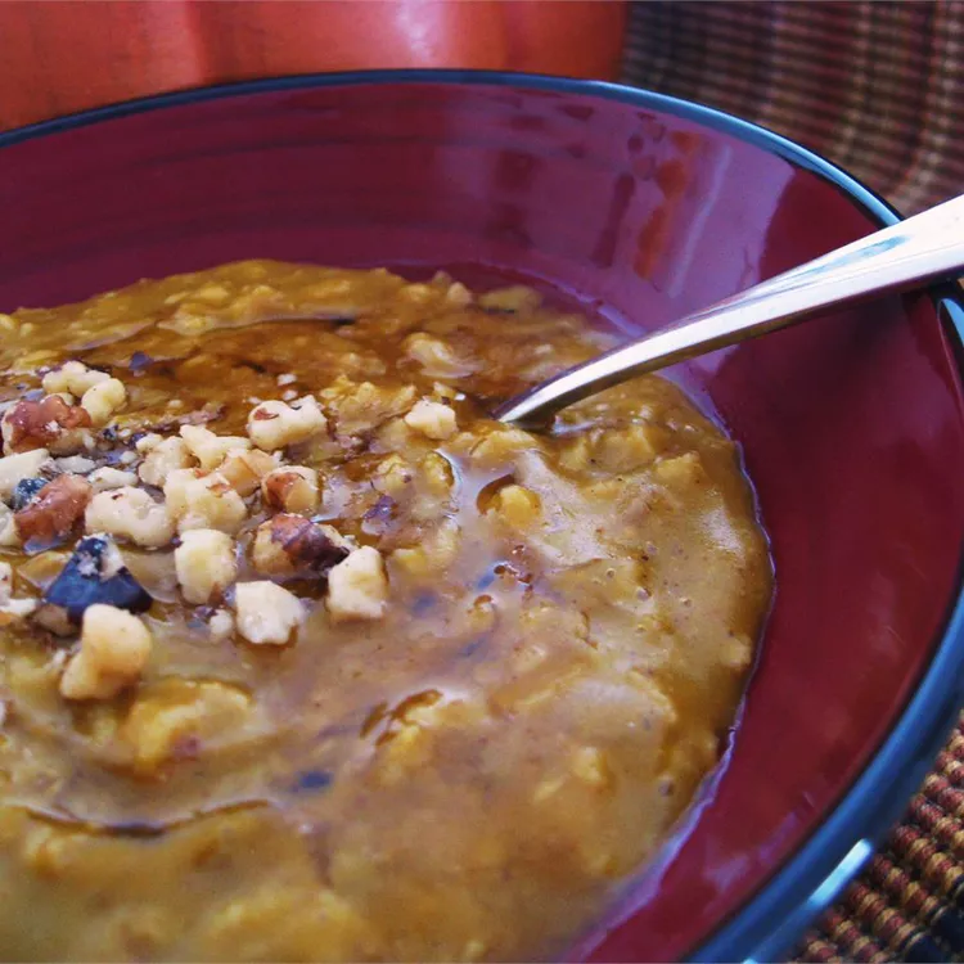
[request] Report the longest visible dimension of the chopped walnut at [107, 654]. Tell me briefly.
[reply] Roughly 1.1 centimetres.
[request] Let's figure out how wide the chopped walnut at [107, 654] is. Tell me briefly.
[reply] I'd say 0.8 centimetres.
[request] Can you tell how far the chopped walnut at [107, 654] is from the camera? Tell me briefly.
[reply] 17.8 centimetres or so.
